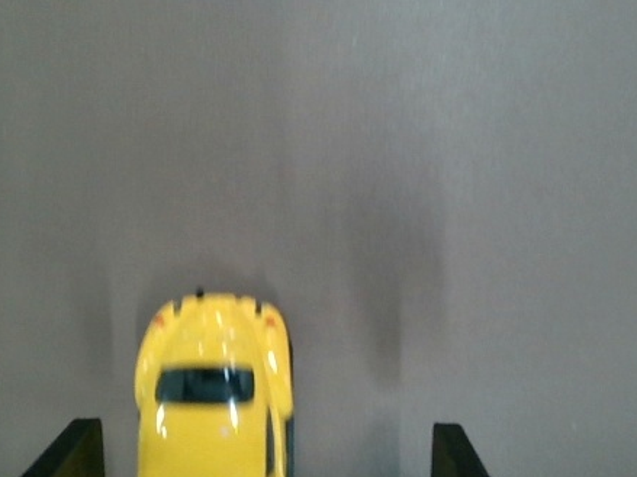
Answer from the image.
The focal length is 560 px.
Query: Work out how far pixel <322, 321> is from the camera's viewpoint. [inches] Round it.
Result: 7in or so.
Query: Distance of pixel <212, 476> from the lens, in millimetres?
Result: 146mm, roughly.
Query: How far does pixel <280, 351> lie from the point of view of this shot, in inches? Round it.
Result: About 6in.
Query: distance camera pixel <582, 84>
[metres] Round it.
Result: The camera is 0.18m from pixel <582, 84>.
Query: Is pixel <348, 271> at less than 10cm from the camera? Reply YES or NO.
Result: NO
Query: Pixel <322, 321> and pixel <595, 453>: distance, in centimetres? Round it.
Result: 10cm or so.
